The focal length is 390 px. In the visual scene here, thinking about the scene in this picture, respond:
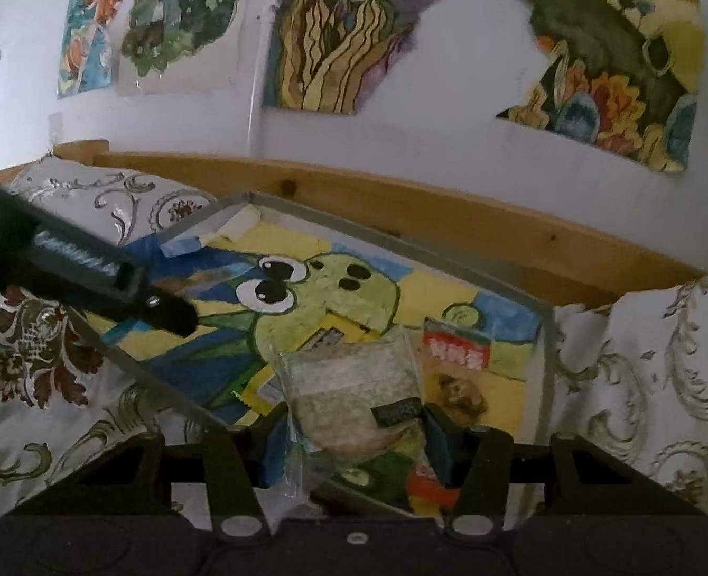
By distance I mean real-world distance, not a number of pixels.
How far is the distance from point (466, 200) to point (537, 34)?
0.730 feet

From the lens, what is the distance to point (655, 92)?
31.0 cm

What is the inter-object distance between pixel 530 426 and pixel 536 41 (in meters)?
0.395

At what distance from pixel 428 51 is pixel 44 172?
0.481m

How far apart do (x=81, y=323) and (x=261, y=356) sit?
142mm

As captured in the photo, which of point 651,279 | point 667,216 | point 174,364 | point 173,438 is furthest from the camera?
point 667,216

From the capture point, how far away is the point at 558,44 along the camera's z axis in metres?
0.335

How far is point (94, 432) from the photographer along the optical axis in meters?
0.250

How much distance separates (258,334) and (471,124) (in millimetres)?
321

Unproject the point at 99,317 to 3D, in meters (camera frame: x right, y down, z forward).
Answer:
(-0.184, 0.018, 0.242)

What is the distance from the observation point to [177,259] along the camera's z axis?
348 mm

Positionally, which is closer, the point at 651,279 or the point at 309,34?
the point at 651,279

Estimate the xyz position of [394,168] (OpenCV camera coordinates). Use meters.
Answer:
(0.048, -0.142, 0.453)

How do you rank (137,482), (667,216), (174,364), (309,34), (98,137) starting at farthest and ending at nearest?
(98,137)
(309,34)
(667,216)
(174,364)
(137,482)

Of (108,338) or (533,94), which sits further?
(533,94)

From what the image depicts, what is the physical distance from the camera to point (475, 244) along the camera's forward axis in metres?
0.383

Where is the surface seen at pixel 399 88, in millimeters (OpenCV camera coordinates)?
(52, -234, 417)

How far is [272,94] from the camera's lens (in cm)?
46.2

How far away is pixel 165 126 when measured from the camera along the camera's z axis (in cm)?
53.1

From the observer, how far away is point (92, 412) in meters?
0.262

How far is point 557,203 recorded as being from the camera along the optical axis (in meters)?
0.402

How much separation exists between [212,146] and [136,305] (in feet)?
1.474

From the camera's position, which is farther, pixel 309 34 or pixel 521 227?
pixel 309 34
